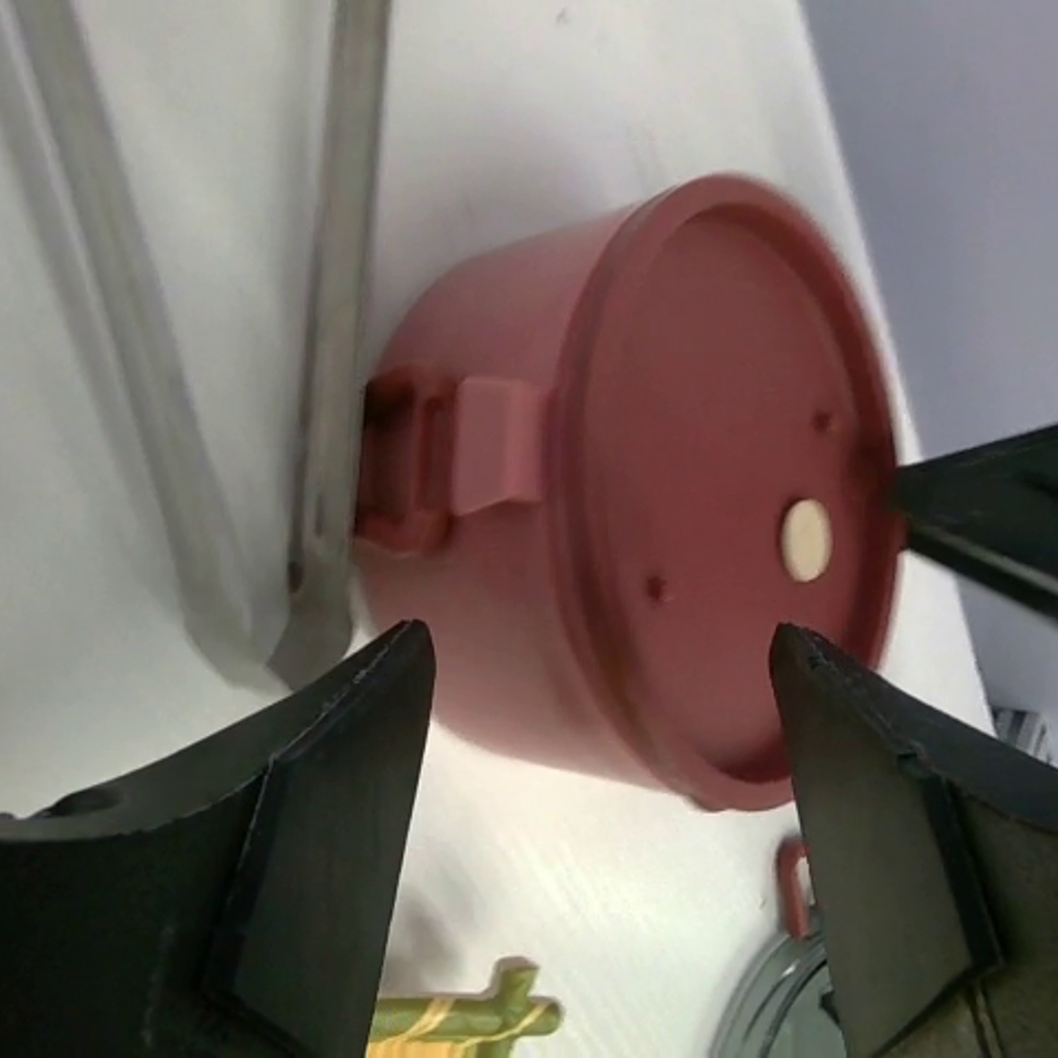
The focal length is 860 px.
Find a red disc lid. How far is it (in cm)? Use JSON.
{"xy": [726, 441], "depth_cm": 19.3}
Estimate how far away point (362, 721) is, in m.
0.11
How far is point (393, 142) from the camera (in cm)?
19.8
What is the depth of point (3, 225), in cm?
13.9
